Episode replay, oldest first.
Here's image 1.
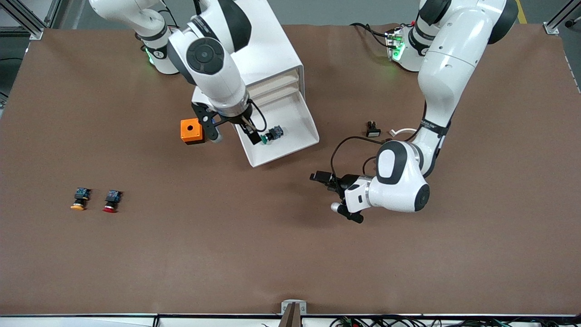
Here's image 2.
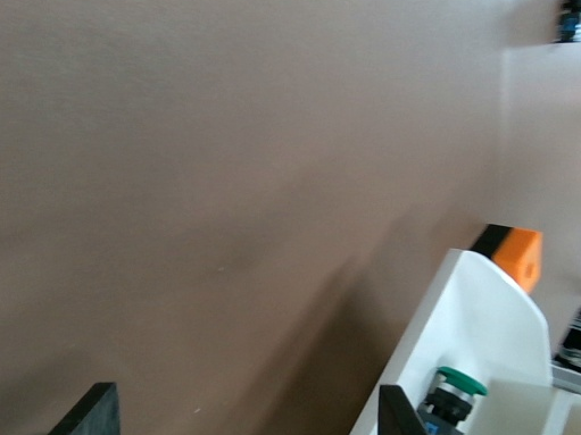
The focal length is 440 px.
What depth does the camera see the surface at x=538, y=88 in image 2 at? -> It's 25.9 inches away.
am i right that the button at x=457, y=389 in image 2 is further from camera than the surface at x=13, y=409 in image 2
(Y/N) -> Y
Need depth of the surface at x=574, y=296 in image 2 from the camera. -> It's about 46.9 inches away.
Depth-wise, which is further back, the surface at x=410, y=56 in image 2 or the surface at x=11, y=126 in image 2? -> That would be the surface at x=410, y=56 in image 2.
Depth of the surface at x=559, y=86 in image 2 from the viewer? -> That's 29.0 inches.
